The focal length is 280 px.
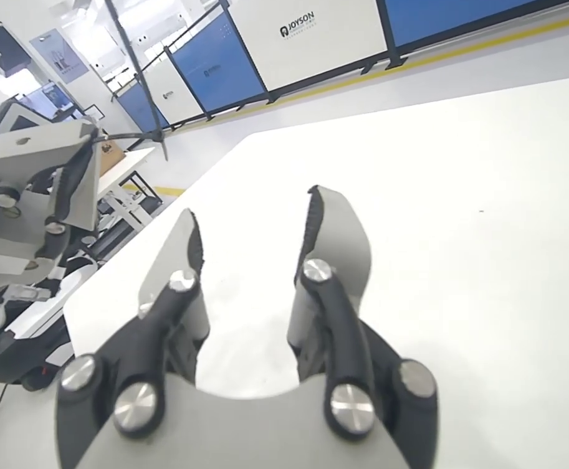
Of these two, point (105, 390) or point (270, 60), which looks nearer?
point (105, 390)

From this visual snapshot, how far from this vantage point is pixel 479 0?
1839 mm

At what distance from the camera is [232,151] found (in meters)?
0.660

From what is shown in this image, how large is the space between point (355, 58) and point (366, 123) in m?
2.533

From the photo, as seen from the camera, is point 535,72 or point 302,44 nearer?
point 535,72

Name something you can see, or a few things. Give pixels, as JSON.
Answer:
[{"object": "zip tie", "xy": [118, 32]}]

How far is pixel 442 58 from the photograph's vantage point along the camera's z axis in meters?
2.037

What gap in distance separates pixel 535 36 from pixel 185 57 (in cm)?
348.9

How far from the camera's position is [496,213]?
252mm

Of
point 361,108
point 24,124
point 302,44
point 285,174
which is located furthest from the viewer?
point 302,44

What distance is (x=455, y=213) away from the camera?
0.271 m

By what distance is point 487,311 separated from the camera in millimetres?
209

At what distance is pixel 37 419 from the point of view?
1330mm

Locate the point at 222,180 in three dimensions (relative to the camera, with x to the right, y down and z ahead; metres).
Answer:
(-0.135, -0.118, 0.579)

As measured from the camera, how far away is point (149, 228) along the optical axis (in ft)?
1.870

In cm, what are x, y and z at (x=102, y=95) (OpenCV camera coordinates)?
(-260.3, -199.1, 362.7)

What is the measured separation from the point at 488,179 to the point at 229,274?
0.994 feet

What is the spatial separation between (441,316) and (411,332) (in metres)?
0.025
